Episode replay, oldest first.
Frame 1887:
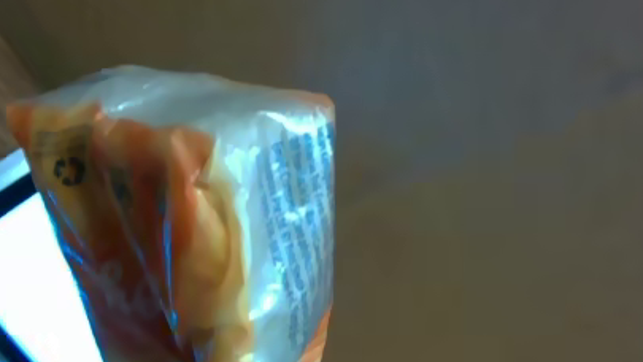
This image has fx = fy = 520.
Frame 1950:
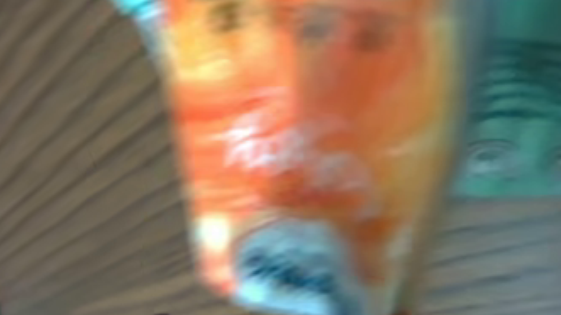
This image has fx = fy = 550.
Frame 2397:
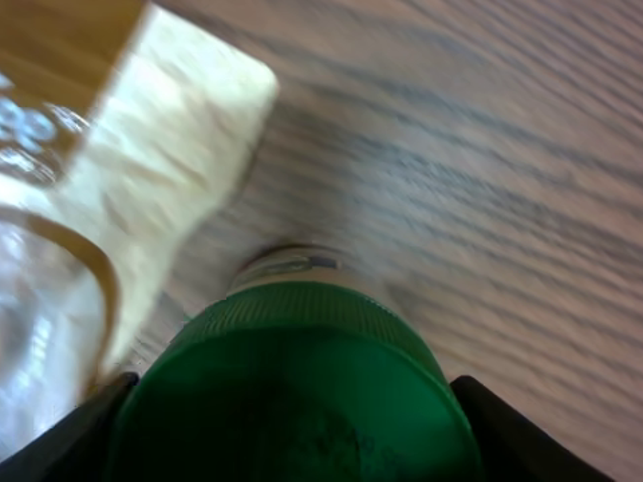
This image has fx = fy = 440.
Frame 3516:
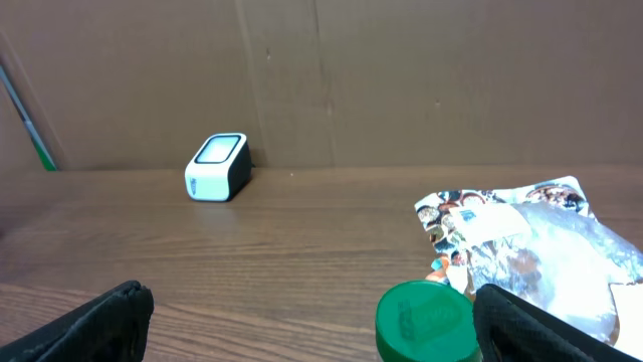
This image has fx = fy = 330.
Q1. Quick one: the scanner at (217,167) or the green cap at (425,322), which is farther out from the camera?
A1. the scanner

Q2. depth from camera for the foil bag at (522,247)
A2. approx. 24.5 centimetres

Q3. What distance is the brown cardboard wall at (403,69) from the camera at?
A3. approx. 55.7 centimetres

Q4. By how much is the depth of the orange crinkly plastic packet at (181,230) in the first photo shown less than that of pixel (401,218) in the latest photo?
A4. 39.5 centimetres

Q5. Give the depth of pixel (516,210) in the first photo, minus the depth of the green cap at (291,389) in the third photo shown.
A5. 14.0 centimetres

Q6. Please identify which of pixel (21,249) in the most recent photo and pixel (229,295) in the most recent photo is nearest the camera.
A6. pixel (229,295) in the most recent photo

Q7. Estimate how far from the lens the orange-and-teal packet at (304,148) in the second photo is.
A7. approx. 9.0 centimetres

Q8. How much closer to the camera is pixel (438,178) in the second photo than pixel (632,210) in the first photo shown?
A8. 10.4 centimetres

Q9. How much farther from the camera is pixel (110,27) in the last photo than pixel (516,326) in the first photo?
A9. 44.9 centimetres

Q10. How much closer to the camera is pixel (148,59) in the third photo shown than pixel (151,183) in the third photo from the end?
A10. 6.1 centimetres

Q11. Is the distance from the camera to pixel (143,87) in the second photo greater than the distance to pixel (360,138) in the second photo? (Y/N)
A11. Y

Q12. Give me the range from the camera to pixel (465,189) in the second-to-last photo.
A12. approx. 15.1 centimetres

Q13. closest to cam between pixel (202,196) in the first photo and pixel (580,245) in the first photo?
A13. pixel (202,196) in the first photo

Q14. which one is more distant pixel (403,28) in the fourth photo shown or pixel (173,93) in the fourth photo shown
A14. pixel (173,93) in the fourth photo shown

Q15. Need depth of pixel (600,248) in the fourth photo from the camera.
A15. approx. 23.1 centimetres

